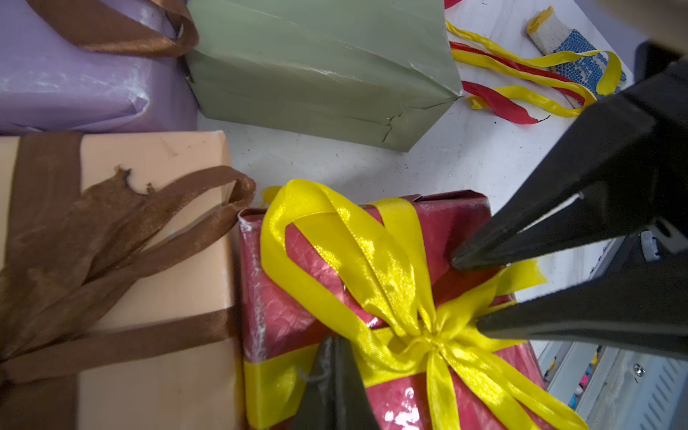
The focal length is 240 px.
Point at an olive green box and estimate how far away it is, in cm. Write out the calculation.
Location: (335, 69)
Opposite edges: (190, 75), (458, 75)
Size in pixels = 458 - 190 = 268 px
Real size: about 17.1 cm
Depth = focal length * real size / size in pixels = 240 * 17.1 / 268 = 15.3 cm
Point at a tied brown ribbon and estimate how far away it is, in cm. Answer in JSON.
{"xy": [77, 236], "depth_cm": 8.7}
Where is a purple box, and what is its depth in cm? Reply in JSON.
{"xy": [65, 87], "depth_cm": 9.3}
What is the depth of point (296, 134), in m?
0.199
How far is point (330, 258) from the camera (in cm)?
10.1
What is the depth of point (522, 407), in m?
0.105
